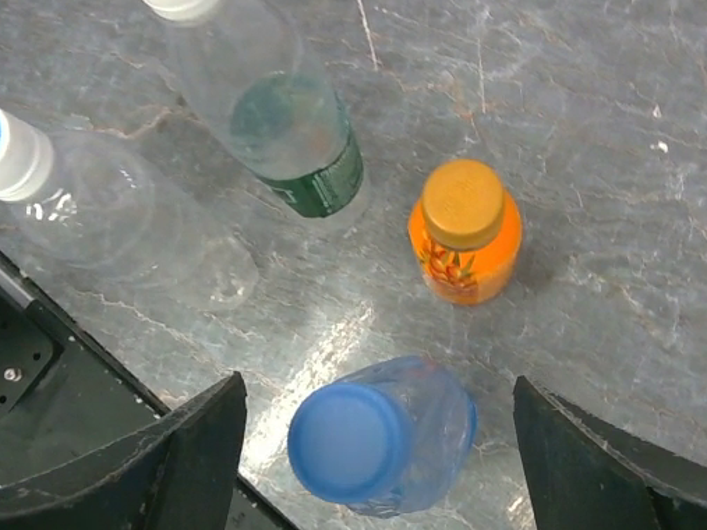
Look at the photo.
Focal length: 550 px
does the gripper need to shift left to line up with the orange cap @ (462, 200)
No
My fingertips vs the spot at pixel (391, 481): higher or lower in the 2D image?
Higher
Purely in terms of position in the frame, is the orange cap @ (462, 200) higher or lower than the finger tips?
Higher
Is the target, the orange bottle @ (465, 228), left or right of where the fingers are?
Right
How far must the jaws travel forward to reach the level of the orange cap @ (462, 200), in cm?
Approximately 12.6 centimetres
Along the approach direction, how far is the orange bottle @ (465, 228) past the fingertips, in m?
Approximately 0.114 metres
